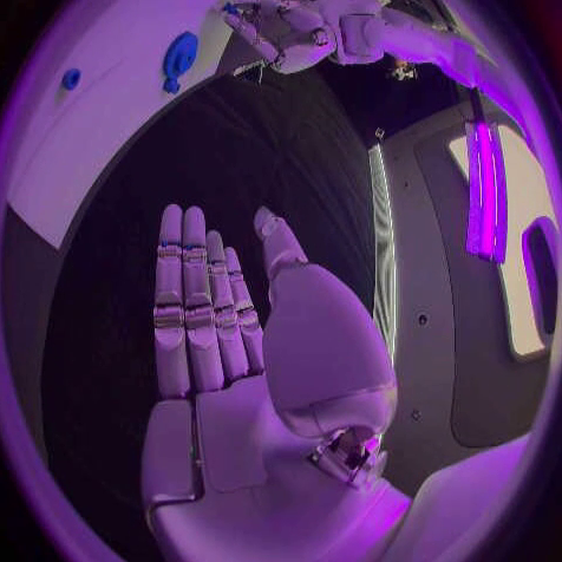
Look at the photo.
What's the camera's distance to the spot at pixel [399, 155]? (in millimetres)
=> The camera is 1555 mm from the spot at pixel [399, 155].
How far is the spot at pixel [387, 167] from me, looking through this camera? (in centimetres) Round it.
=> Maybe 172 cm.
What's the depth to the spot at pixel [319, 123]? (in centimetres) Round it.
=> The camera is 108 cm from the spot at pixel [319, 123].
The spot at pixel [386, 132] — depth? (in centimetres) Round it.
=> Estimated at 169 cm.
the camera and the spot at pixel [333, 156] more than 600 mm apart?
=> Yes
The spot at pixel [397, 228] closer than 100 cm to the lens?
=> No
